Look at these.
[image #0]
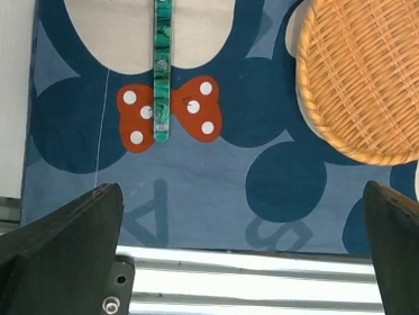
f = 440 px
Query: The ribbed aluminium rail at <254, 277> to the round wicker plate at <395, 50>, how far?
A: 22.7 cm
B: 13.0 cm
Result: A
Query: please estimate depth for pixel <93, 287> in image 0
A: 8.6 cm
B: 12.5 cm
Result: B
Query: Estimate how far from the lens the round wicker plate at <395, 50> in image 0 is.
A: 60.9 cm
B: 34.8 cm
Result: B
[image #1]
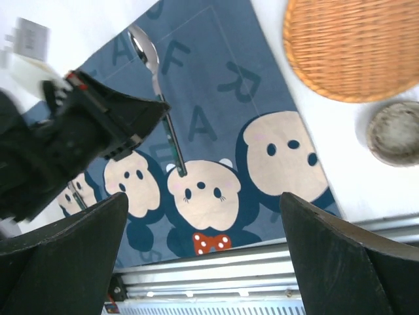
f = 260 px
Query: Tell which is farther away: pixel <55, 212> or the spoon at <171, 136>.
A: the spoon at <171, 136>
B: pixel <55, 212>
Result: B
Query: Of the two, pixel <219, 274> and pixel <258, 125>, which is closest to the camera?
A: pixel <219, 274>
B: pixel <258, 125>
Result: B
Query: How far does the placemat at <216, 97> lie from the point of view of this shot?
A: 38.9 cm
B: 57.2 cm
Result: A
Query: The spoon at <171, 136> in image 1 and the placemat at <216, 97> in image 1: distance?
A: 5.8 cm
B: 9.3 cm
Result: B
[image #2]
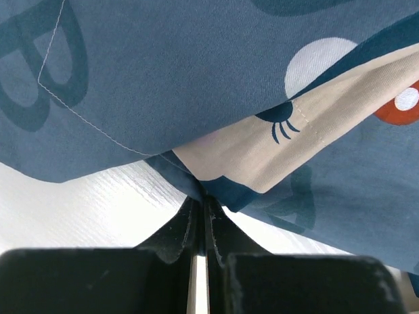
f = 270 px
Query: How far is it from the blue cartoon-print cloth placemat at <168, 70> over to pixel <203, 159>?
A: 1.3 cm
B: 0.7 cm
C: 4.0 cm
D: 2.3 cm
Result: C
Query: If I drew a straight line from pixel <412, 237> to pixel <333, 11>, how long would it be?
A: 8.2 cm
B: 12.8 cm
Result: B
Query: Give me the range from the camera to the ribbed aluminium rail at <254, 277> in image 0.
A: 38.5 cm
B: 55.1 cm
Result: A
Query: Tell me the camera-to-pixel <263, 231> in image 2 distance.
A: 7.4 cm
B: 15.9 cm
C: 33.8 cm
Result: B
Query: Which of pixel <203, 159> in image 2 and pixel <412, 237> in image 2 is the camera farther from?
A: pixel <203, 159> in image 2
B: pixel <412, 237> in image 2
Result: B
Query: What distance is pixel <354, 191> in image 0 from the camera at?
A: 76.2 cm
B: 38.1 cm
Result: B
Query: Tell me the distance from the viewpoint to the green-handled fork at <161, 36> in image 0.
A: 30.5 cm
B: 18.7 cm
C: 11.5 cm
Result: A
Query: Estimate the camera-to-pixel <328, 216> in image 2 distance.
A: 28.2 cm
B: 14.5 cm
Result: B
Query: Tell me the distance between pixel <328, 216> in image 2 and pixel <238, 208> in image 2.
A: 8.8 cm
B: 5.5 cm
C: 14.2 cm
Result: B
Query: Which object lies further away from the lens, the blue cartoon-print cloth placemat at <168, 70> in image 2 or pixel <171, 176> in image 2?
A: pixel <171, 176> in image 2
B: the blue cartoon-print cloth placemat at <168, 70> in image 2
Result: A
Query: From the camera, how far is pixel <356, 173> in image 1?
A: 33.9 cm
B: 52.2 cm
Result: A
